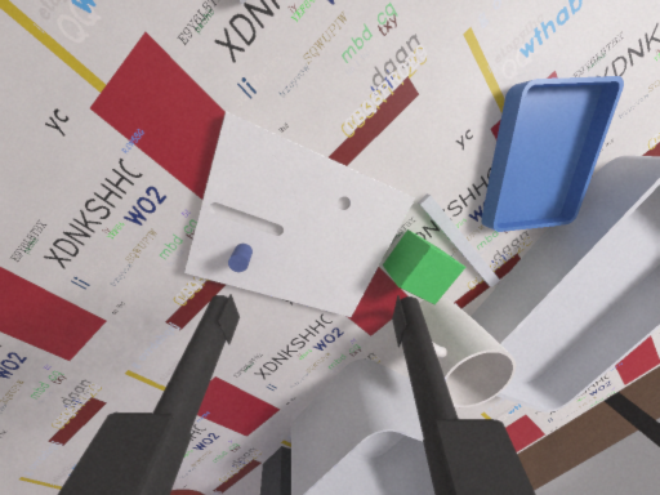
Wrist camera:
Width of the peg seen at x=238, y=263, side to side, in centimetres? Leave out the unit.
1.6
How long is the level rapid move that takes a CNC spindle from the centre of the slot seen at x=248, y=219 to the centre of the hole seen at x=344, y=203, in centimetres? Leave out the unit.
8.6
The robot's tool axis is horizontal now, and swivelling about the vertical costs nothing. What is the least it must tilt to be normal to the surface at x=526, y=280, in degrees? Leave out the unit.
0
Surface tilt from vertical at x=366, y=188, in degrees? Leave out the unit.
90
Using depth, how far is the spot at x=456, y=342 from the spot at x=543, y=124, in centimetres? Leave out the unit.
22.1
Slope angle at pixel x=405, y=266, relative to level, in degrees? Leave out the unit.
89
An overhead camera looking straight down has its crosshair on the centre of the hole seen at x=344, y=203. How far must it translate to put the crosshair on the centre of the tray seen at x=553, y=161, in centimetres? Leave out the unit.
20.3
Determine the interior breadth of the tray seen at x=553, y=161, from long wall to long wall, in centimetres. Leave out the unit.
9.0
